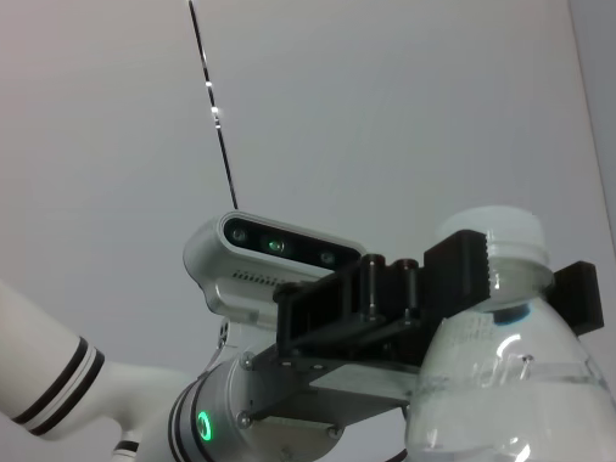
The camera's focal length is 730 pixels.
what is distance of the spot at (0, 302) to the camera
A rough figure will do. 0.42 m
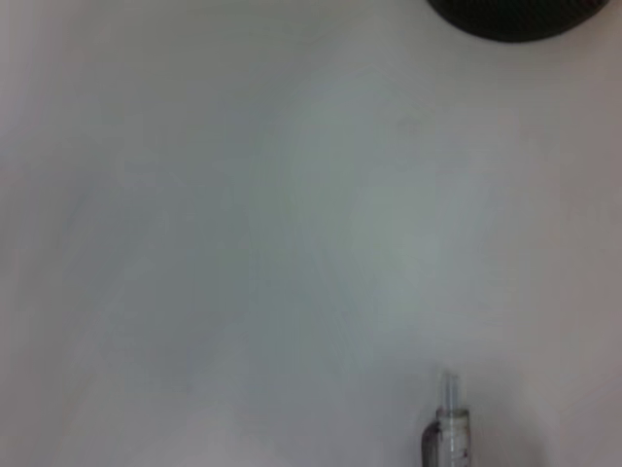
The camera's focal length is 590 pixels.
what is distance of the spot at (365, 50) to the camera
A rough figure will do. 0.23 m
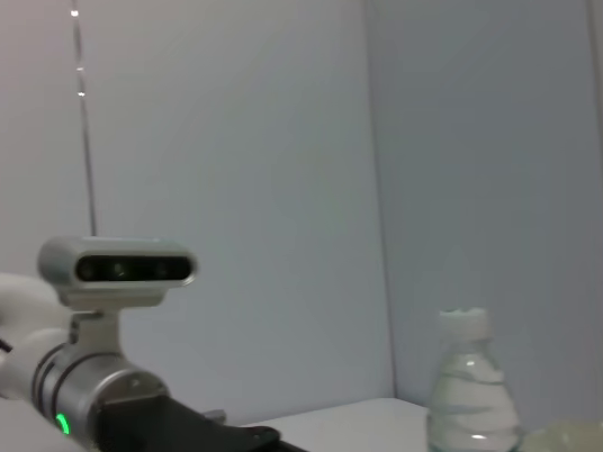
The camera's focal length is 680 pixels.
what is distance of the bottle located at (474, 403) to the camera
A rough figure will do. 0.42 m
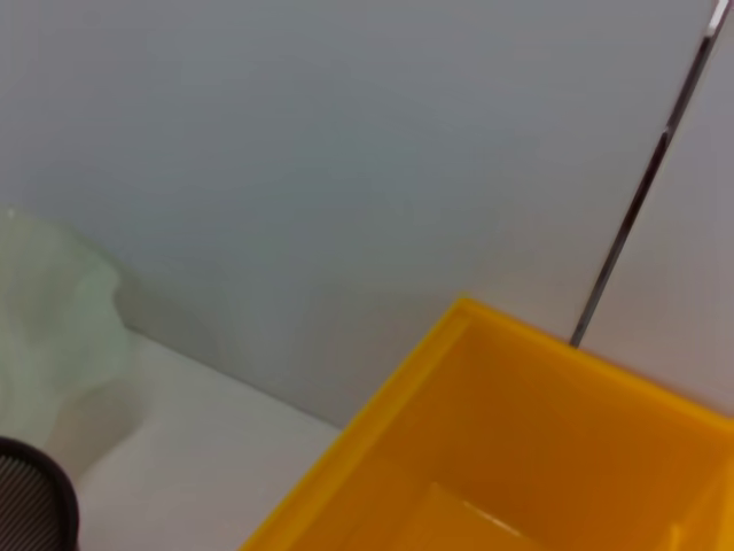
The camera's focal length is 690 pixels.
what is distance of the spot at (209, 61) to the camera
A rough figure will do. 0.31 m
